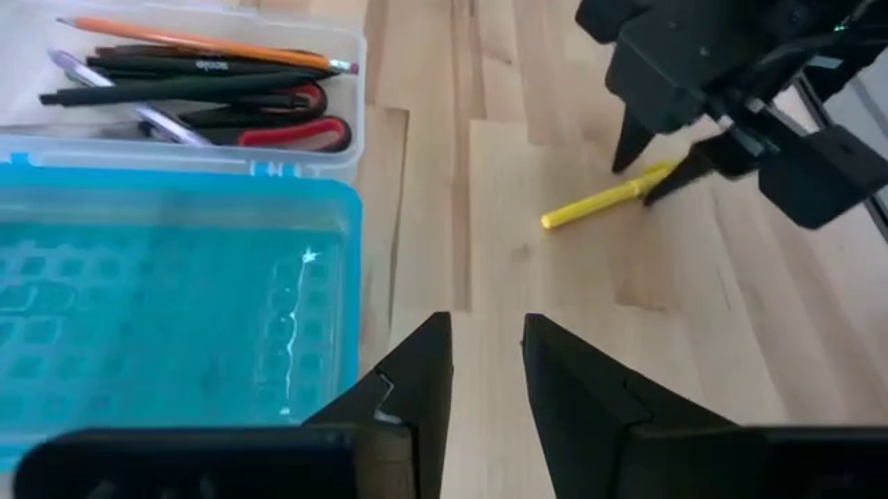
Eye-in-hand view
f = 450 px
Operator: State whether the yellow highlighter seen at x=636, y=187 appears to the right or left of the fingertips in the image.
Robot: Right
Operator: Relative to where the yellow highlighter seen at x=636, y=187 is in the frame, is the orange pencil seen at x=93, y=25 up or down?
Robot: Up
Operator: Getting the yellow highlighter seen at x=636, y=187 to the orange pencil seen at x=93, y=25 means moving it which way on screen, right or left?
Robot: Left
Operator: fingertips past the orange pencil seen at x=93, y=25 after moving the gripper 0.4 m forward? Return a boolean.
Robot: True
